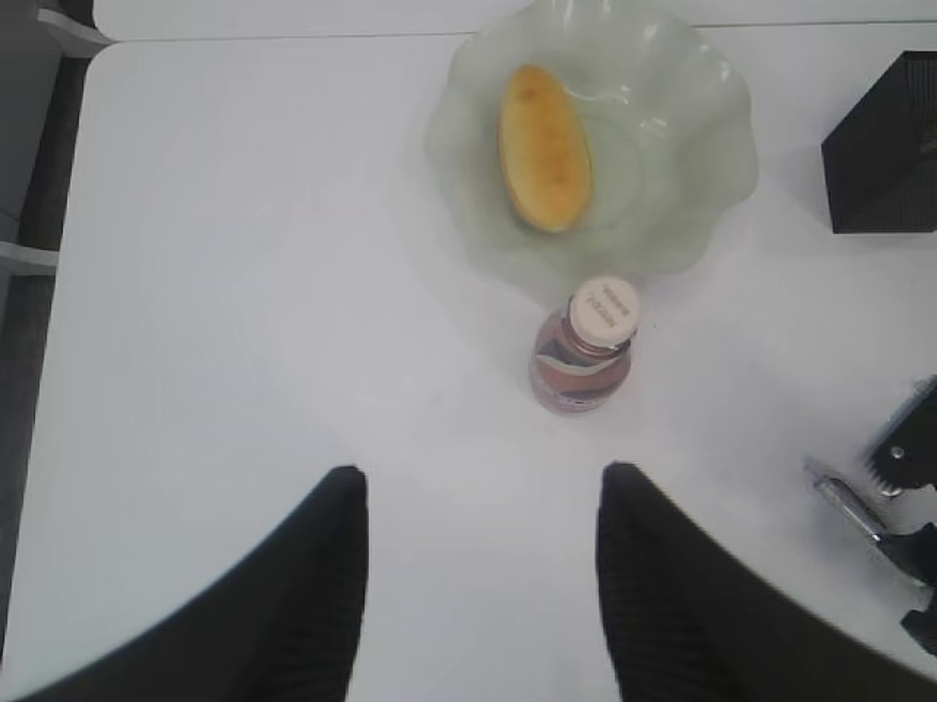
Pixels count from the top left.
How long would the bread be if I held it up to a ruler, in centimeters? A rough figure will do. Answer in a sentence.
I make the bread about 12 cm.

How much jaw opening does the bread require, in centimeters? A rough figure will do. Answer in a sentence.
It's about 6 cm across.

Depth reading at the pen holder, in centimeters? A rough figure will do. Tell me briefly.
Roughly 44 cm from the viewpoint.

Measure the straight-line distance from the plate at (702, 177) to the pen holder at (886, 146). Use centimeters. A rough figure will do. Answer in a sentence.
That's roughly 11 cm.

